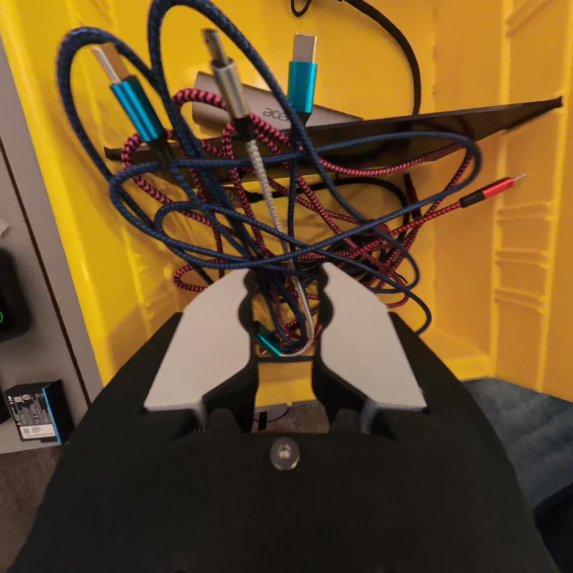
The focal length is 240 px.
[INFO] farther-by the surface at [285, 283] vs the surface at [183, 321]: 2 in.
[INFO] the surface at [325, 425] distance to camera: 39 in.
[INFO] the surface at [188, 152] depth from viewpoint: 4 in.
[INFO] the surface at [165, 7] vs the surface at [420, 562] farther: The surface at [165, 7].
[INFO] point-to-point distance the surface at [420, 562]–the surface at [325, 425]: 44 in.
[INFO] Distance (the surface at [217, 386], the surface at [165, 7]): 4 in.
